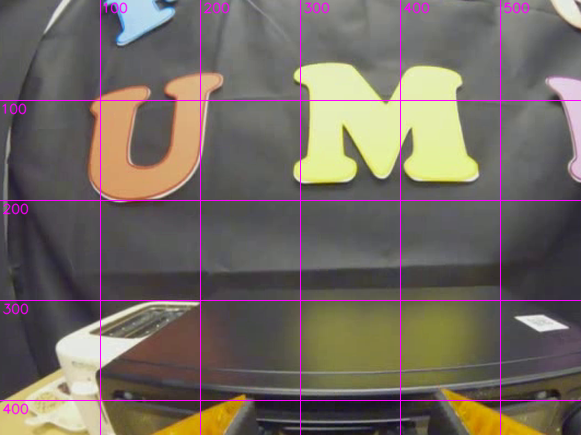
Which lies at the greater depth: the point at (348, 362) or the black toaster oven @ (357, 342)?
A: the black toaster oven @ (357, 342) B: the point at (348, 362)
A
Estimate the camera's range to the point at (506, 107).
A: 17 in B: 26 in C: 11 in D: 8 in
B
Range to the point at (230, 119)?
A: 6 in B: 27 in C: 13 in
B
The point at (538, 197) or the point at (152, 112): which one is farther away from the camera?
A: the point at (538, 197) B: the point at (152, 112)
B
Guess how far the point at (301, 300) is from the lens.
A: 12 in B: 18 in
A
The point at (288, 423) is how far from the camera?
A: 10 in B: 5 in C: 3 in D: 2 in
B
